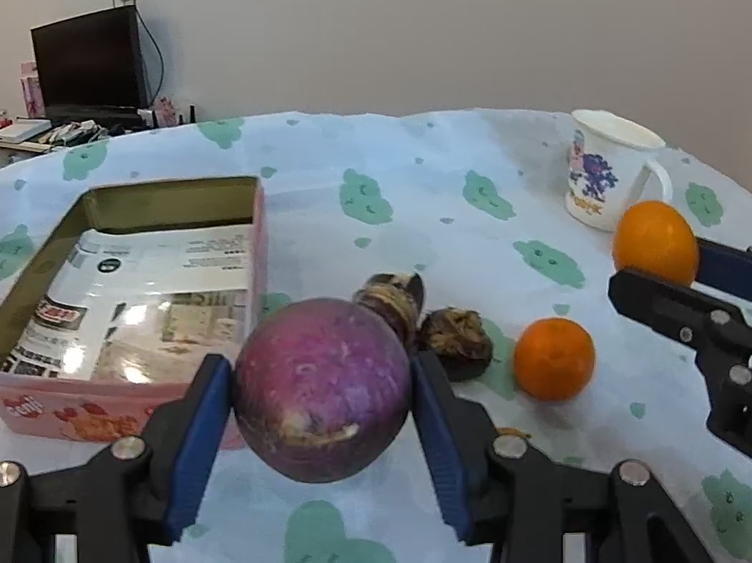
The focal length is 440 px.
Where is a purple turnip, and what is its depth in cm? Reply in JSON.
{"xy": [323, 388], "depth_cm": 9.5}
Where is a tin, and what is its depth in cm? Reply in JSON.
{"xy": [104, 408], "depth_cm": 16.9}
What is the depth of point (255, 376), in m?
0.102
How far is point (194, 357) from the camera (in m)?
0.236
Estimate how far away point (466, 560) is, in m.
0.139
